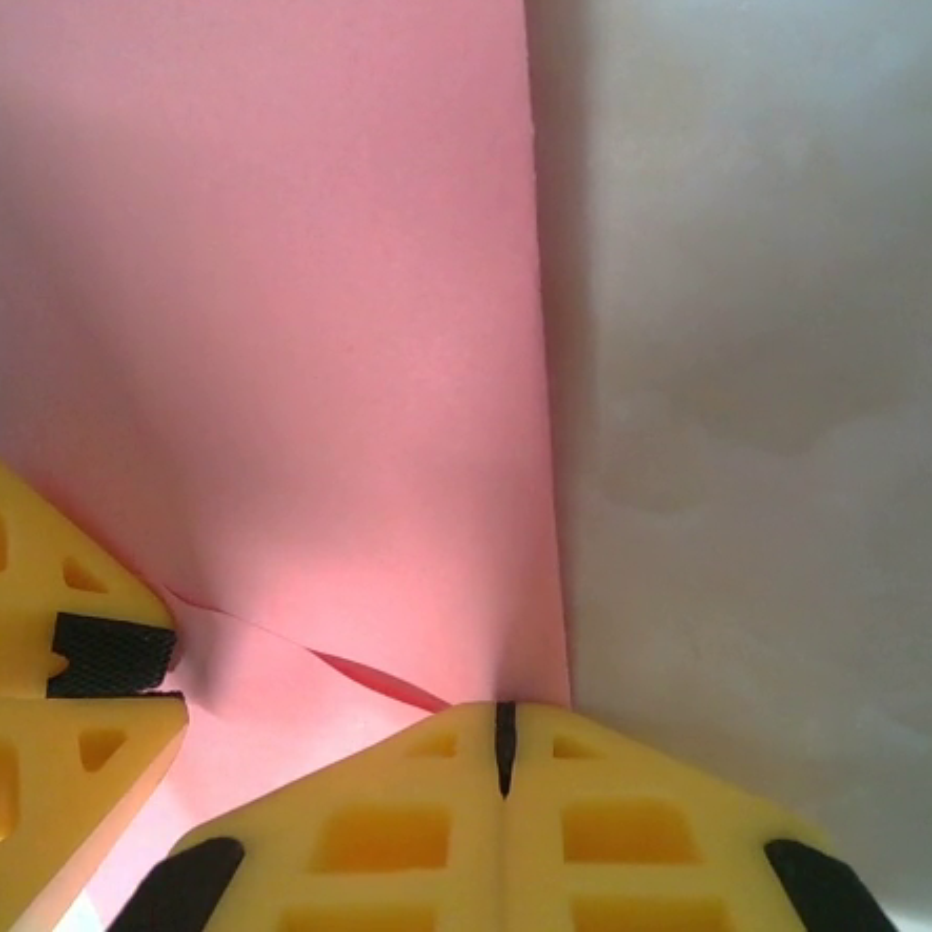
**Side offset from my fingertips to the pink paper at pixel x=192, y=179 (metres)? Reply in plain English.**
0.032 metres left, more or less.

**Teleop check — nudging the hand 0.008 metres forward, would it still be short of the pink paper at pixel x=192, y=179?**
yes

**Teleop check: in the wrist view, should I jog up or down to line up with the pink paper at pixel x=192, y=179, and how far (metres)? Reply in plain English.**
You need 0.059 metres up.

